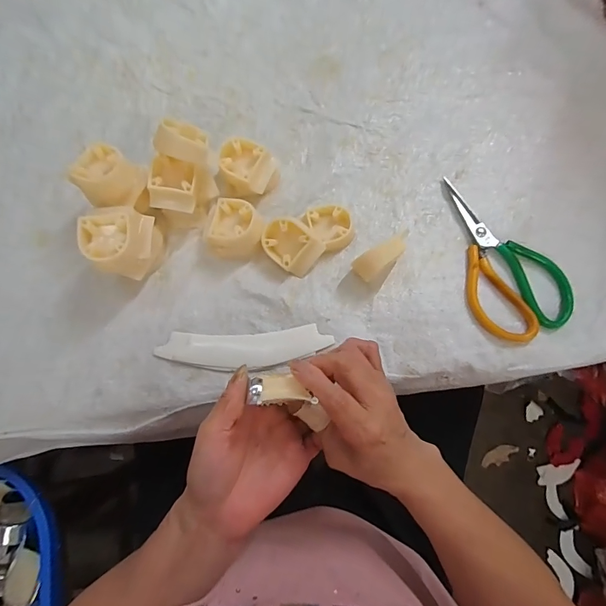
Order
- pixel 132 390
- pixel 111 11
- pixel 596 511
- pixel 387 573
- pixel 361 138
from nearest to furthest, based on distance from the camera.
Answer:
pixel 387 573 → pixel 132 390 → pixel 361 138 → pixel 111 11 → pixel 596 511

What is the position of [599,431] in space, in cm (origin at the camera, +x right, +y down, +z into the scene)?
(79.5, 34.4, 100.8)

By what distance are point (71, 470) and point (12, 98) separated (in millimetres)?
891

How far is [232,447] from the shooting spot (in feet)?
0.88

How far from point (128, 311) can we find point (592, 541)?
1211 millimetres

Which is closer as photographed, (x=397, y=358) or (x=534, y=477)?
(x=397, y=358)

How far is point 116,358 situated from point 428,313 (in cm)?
32.4

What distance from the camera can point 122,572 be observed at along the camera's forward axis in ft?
0.92

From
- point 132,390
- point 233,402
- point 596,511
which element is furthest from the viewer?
point 596,511

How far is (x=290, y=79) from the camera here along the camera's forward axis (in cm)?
47.9

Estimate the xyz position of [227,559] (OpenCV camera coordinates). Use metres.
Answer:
(-0.055, 0.187, 0.275)

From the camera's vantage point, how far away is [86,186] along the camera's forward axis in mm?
358

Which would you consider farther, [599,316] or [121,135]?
[121,135]

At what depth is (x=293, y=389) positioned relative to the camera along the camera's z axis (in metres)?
0.26

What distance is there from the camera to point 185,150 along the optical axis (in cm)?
36.4

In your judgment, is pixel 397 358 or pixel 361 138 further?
pixel 361 138

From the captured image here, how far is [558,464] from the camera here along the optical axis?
1.01 meters

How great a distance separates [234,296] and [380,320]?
155 millimetres

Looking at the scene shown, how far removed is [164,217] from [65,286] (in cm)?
12.8

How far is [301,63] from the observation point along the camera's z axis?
489mm

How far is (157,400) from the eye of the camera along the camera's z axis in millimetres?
370

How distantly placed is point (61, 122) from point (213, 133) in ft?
0.61

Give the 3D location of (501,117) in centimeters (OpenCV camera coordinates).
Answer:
(24.2, -22.6, 45.9)
